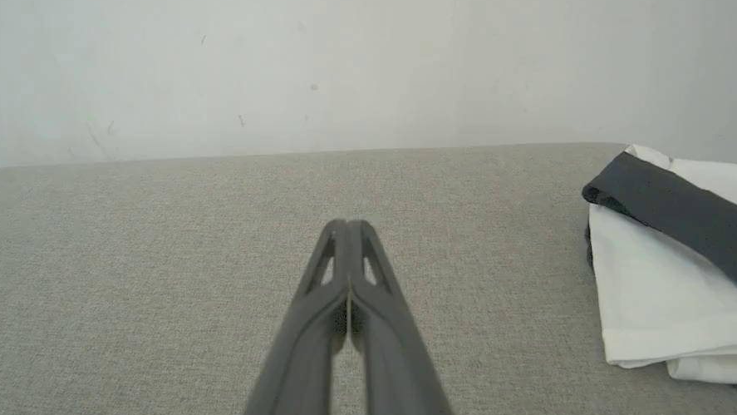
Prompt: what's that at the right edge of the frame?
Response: folded white and dark grey fabric

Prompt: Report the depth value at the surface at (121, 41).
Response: 568 millimetres.

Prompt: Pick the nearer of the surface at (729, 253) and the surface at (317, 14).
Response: The surface at (729, 253).

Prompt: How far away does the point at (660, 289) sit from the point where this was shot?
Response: 235 millimetres.

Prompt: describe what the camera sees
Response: A grey gripper points over a bare grey-beige textured surface against a scuffed white wall, with folded white and dark grey fabric partly in view on the right.

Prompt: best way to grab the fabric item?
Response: pinch a folded edge and lift gently

